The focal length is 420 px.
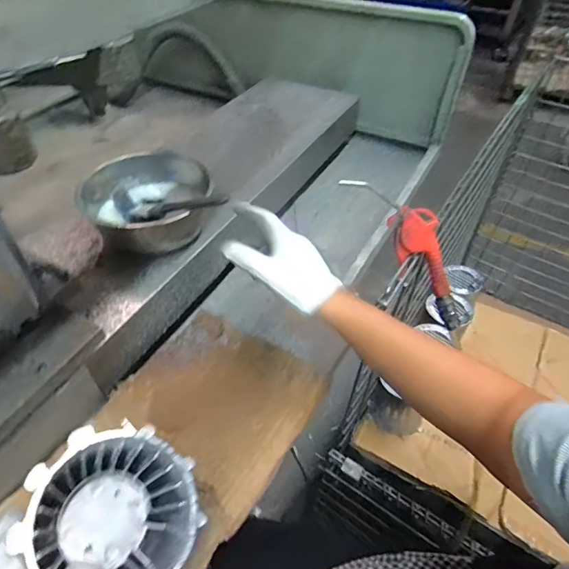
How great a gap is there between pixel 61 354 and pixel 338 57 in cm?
93.1

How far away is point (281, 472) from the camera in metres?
1.242

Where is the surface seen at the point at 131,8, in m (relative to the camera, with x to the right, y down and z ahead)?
(-0.102, -0.184, 0.279)

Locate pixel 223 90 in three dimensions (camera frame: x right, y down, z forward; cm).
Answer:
(-16.6, -52.6, 114.5)

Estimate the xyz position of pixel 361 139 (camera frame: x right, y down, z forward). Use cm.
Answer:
(19.4, -36.8, 108.8)

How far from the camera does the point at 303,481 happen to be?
1.249 metres

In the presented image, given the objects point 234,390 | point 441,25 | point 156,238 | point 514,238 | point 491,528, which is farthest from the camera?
point 514,238

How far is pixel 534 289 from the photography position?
1.560m

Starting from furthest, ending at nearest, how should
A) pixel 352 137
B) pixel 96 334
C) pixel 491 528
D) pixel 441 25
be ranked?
pixel 352 137
pixel 441 25
pixel 491 528
pixel 96 334

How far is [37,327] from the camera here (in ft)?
1.529

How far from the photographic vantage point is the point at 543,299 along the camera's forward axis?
1581 millimetres

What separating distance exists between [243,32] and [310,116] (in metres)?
0.349

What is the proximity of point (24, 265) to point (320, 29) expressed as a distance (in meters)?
0.901

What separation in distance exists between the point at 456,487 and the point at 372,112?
2.743 feet

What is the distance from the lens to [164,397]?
0.501 m

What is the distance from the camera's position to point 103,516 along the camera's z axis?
0.281 metres

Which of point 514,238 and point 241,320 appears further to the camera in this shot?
point 514,238

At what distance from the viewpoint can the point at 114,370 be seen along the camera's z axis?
530 millimetres

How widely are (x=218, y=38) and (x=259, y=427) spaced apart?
998mm

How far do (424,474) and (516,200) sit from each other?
107.8 cm

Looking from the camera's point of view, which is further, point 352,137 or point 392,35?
point 352,137

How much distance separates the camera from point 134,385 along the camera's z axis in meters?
0.515

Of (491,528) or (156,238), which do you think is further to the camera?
(491,528)
